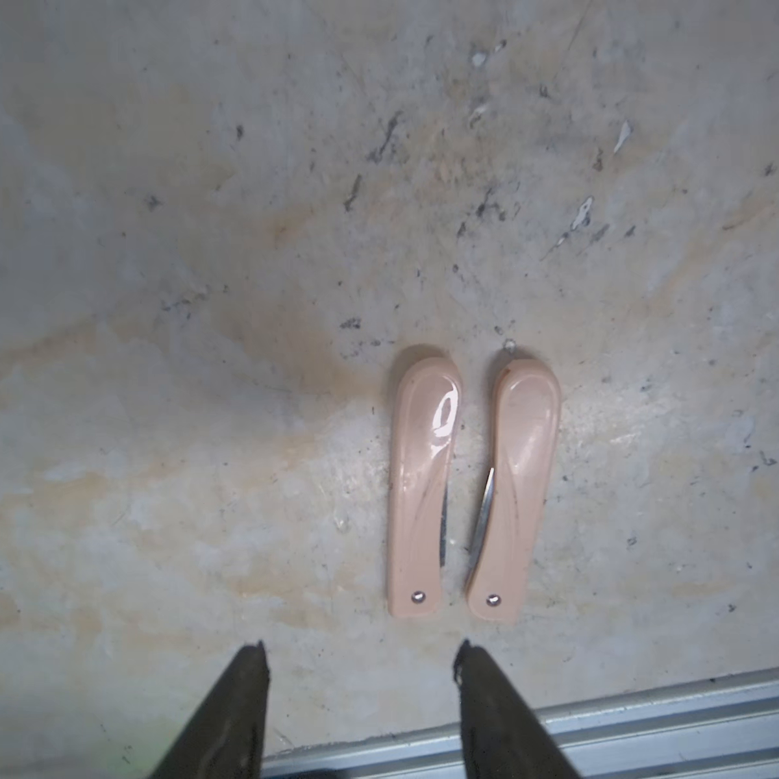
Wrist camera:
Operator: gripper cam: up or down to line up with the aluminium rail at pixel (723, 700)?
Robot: down
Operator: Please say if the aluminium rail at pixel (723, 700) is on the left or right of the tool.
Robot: right
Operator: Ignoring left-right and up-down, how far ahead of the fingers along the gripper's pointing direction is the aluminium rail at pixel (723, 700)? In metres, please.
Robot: around 0.055 m
